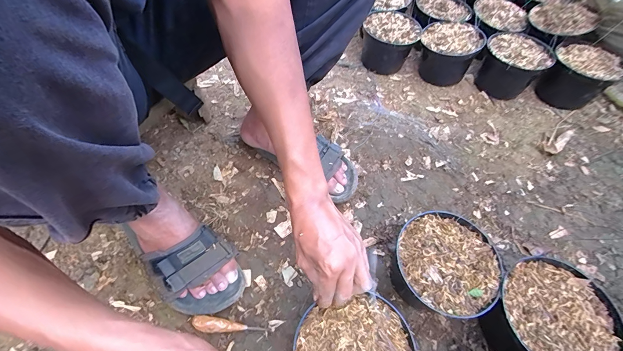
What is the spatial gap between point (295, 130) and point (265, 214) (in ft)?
0.878

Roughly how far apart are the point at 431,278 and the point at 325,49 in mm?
374

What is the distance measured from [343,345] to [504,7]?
89.8 centimetres

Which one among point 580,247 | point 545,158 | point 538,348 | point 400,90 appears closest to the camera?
point 538,348

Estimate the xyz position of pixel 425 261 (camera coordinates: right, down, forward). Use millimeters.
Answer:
(164, 123, 420)

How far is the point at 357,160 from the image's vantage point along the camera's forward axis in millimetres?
632

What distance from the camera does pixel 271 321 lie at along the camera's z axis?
0.470 meters

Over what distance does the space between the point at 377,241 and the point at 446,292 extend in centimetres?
15.7

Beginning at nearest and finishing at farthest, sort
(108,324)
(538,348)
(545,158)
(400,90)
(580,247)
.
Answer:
1. (108,324)
2. (538,348)
3. (580,247)
4. (545,158)
5. (400,90)

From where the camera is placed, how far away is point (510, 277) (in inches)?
16.08

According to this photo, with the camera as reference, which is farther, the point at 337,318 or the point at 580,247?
the point at 580,247

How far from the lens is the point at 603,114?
0.685 metres

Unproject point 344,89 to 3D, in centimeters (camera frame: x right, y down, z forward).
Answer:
(8.5, -21.8, 74.3)

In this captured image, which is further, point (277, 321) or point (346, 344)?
point (277, 321)

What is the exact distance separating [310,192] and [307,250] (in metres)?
0.070

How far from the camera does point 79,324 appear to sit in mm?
269

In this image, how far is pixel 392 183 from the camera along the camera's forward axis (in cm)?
60.4

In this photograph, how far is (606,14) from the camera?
2.160ft

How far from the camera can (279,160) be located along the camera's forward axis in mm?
353

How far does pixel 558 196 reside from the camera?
578 mm

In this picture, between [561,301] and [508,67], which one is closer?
[561,301]

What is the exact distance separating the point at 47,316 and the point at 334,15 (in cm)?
47.3

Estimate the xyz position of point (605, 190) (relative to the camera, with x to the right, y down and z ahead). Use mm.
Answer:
(593, 31, 587)
